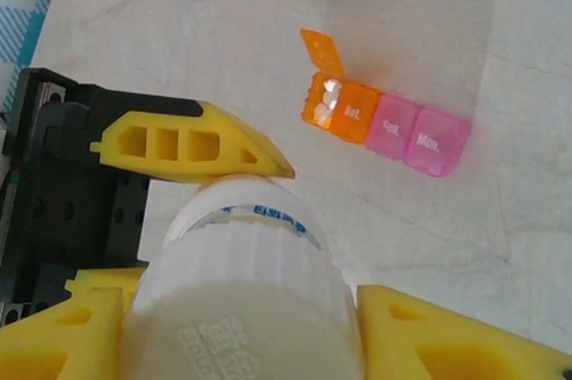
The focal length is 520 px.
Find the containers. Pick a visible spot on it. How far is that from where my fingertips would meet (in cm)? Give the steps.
Where the fingertips would meet: at (234, 319), depth ≈ 9.3 cm
Containers: at (386, 121), depth ≈ 34.1 cm
Forward = object depth - fingertip depth = 34.1 - 9.3 = 24.8 cm
Right of the fingertips ≈ 10.3 cm
Down from the fingertips ≈ -3.6 cm
Straight-line distance = √(forward² + right² + down²) = √(24.8² + 10.3² + (-3.6)²) = 27.1 cm
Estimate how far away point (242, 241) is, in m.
0.086
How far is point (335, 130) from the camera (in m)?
0.369
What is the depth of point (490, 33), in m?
0.323
